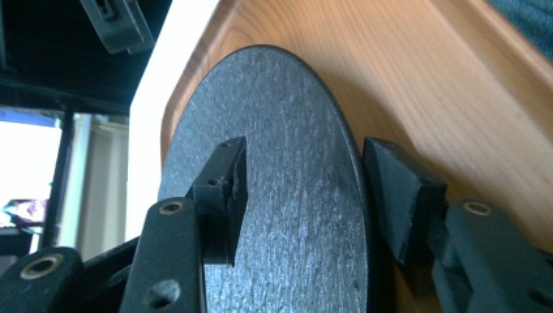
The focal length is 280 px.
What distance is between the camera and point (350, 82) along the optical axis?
122 mm

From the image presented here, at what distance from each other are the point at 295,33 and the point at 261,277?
0.130 meters

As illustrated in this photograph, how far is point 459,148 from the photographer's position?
8.5 cm

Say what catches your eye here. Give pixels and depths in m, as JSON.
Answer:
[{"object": "tray", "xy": [423, 78], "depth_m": 0.097}, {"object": "plate", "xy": [294, 162], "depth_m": 0.124}]

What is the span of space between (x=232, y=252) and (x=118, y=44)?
0.546ft

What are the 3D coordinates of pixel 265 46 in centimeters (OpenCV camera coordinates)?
(-0.5, -5.3, 13.6)

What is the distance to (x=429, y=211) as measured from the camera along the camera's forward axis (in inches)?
2.62

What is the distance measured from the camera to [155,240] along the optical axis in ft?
0.197

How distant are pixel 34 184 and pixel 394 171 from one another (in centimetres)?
188.2

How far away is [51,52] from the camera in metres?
1.182

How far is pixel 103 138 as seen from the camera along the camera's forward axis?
161.7 centimetres

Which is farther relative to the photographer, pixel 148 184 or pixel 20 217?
pixel 20 217

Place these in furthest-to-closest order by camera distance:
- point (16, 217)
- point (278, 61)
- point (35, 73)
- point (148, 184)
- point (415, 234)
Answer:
point (16, 217) > point (35, 73) > point (148, 184) > point (278, 61) > point (415, 234)

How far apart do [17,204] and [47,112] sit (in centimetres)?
51.6

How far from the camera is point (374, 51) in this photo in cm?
11.4

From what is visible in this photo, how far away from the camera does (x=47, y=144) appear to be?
1.540 metres

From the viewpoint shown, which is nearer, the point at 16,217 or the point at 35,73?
the point at 35,73

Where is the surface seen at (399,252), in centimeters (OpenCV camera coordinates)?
(3.2, 2.5, 7.3)
